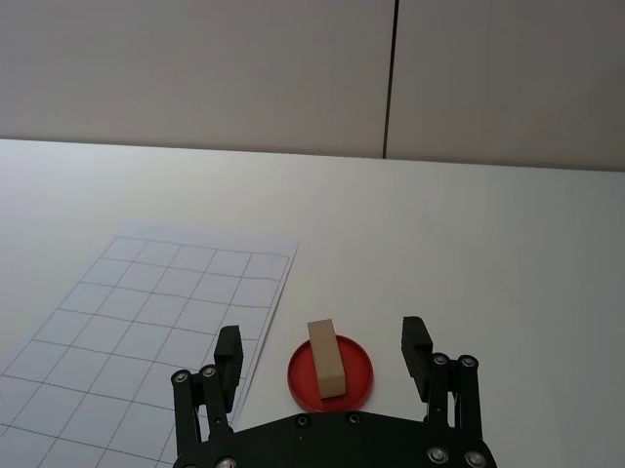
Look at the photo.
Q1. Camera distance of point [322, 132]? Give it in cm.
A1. around 49.5 centimeters

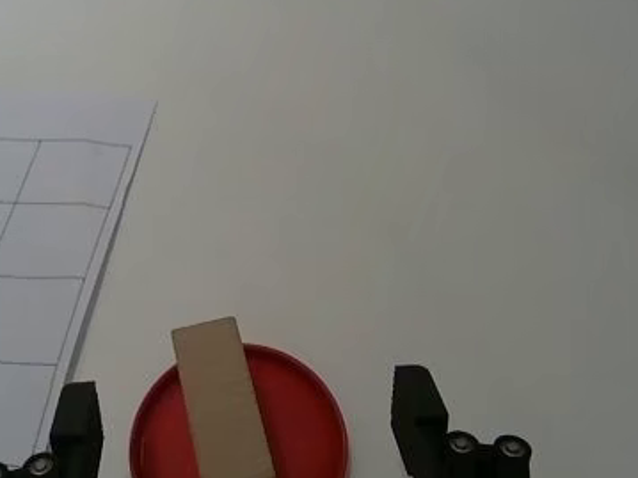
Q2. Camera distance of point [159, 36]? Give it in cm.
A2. around 31.7 centimeters

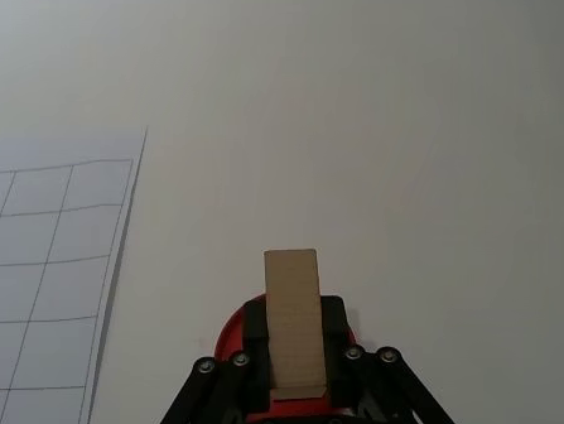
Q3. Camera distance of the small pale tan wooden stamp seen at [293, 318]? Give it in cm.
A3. around 16.3 centimeters

